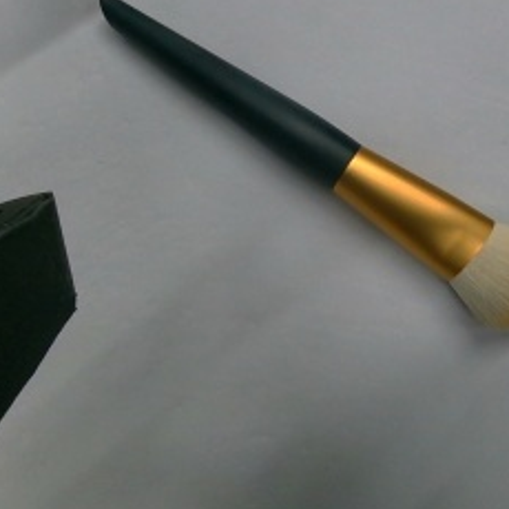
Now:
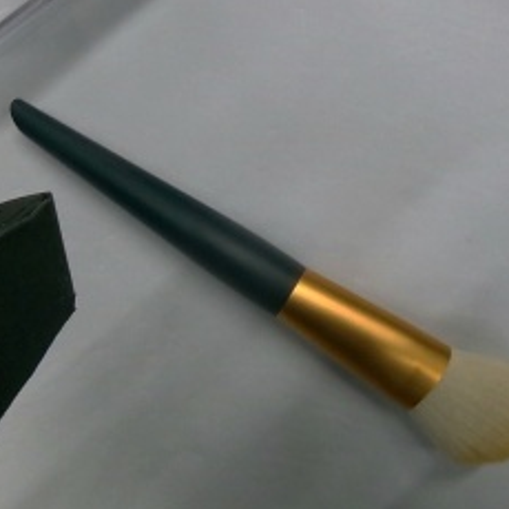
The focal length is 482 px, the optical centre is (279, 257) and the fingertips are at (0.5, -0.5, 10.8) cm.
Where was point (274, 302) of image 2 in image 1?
[332, 176]
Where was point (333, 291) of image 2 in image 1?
[388, 166]
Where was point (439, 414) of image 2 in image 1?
[481, 279]
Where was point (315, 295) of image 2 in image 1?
[371, 168]
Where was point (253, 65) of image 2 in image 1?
out of view
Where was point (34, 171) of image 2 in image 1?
[114, 59]
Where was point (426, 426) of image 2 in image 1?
[467, 294]
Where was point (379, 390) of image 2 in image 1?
[427, 261]
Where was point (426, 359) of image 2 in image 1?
[469, 227]
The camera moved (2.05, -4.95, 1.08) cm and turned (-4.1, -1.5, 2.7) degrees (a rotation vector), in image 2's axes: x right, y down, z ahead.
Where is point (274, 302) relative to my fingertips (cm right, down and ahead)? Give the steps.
Match in image 1: (332, 176)
Lens distortion: small
Without the rotation = (332, 176) rotated by (4.1, 1.5, -2.7) degrees = (341, 137)
Disparity in y = 137 − 302 = -165 px
Pixels from centre = 137 − 257 = -120 px
Depth = (focal length × move down − pixels from centre × move ahead) / disparity = (482 × (-4.95) − (-120) × 1.08) / (-165) = (-2385.9 − (-129.6)) / (-165) = -2256.3 / (-165) = 13.7 cm
Right of the camera = (x − centre x) × depth / focal length = (274 − 279) × 13.7 / 482 = -0.1 cm
Down from the camera = (y − centre y) × depth / focal length = (302 − 257) × 13.7 / 482 = 1.3 cm
From the fingertips = (right, down, depth) − fingertips = (-0.1, 1.3, 13.7) − (0.5, -0.5, 10.8) = (-0.6, 1.8, 2.9) cm
Would the fingertips close on that exact spot? no
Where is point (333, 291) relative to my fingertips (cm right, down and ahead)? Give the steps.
Match in image 1: (388, 166)
Lens distortion: small
Without the rotation = (388, 166) rotated by (4.1, 1.5, -2.7) degrees = (398, 124)
Disparity in y = 124 − 291 = -167 px
Pixels from centre = 124 − 257 = -133 px
Depth = (focal length × move down − pixels from centre × move ahead) / disparity = (482 × (-4.95) − (-133) × 1.08) / (-167) = (-2385.9 − (-143.64)) / (-167) = -2242.26 / (-167) = 13.4 cm
Right of the camera = (x − centre x) × depth / focal length = (333 − 279) × 13.4 / 482 = 1.5 cm
Down from the camera = (y − centre y) × depth / focal length = (291 − 257) × 13.4 / 482 = 0.9 cm
From the fingertips = (right, down, depth) − fingertips = (1.5, 0.9, 13.4) − (0.5, -0.5, 10.8) = (1.0, 1.4, 2.6) cm
Would the fingertips close on that exact spot? no
